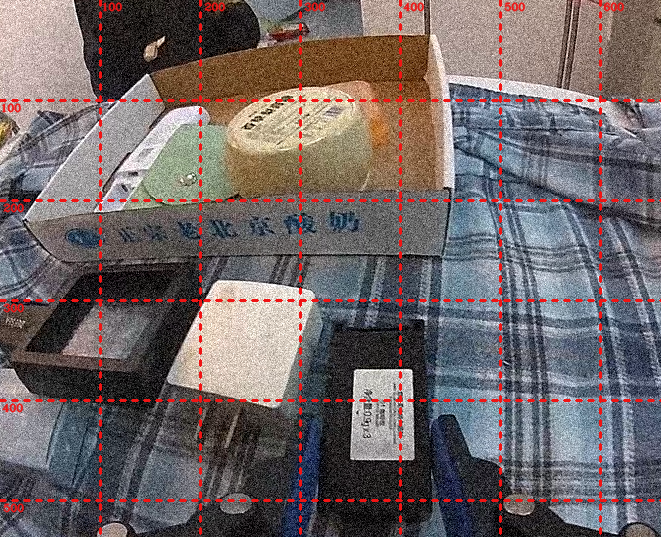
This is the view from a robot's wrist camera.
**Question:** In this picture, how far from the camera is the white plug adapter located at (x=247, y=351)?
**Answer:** 5.5 inches.

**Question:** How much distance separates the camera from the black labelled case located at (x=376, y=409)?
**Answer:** 4.8 inches.

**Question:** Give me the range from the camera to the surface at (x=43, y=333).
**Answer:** 5.9 inches.

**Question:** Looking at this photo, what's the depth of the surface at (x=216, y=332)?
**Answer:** 5.8 inches.

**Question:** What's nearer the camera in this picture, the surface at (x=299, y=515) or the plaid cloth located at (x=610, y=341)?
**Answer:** The surface at (x=299, y=515).

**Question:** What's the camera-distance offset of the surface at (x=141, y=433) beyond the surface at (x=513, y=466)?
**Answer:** 1.1 inches.

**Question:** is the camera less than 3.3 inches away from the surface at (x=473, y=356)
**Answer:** No.

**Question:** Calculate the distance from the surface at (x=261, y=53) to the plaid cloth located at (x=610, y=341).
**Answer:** 11.8 inches.

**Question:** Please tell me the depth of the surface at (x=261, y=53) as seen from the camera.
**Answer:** 11.5 inches.

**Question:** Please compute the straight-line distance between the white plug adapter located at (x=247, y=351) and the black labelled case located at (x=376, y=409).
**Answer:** 1.9 inches.

